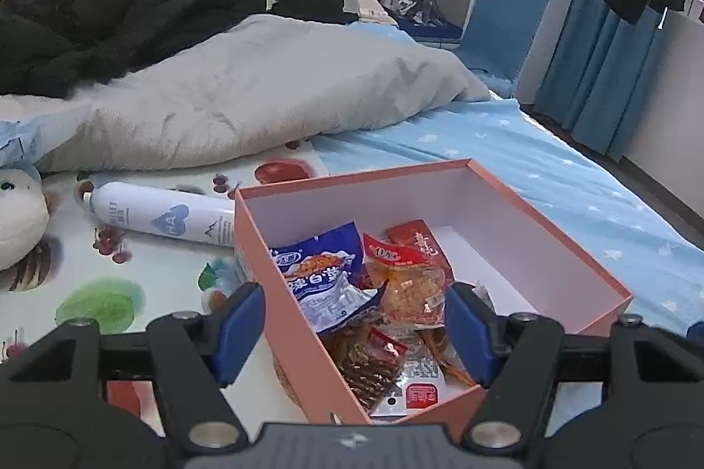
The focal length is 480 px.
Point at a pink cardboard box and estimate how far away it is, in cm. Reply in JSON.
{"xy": [600, 291], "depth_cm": 49.1}
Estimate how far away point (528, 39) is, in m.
1.84
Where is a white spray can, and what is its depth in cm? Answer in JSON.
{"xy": [164, 219], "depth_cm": 56.0}
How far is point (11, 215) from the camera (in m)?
0.44
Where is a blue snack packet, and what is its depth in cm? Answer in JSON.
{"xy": [322, 269], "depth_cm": 53.4}
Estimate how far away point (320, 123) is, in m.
0.81
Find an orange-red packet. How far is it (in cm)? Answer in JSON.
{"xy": [408, 284], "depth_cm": 51.8}
